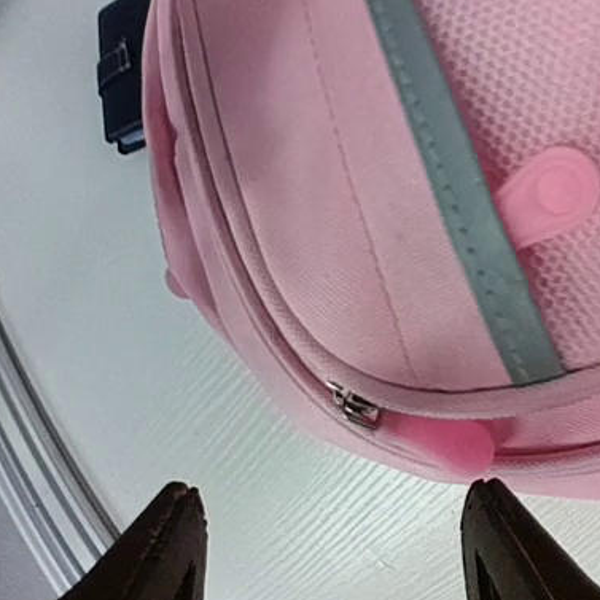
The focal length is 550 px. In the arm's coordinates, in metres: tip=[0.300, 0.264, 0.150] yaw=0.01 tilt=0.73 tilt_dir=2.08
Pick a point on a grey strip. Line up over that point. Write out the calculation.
Grey strip: at (479, 237)
Where the gripper would land: (481, 395)
Offset right in the picture: about 0.023 m
Offset up in the picture: about 0.050 m
Picture right, in the arm's axes = (cos(yaw), sin(yaw)) = (cos(0.01), sin(0.01)) = (1.000, 0.010)
Picture up, in the arm's axes = (-sin(yaw), cos(yaw)) = (-0.010, 1.000)
Move = offset right * picture right + offset up * picture up = 0.023 * (1.000, 0.010) + 0.050 * (-0.010, 1.000) = (0.022, 0.050) m
Goal = tip + move = (0.300, 0.264) + (0.022, 0.050) = (0.322, 0.314) m
Length of the move = sqrt(0.022^2 + 0.050^2) = 0.055 m
Lined up before moving (within 0.02 m)? 0.055 >= 0.02, so no
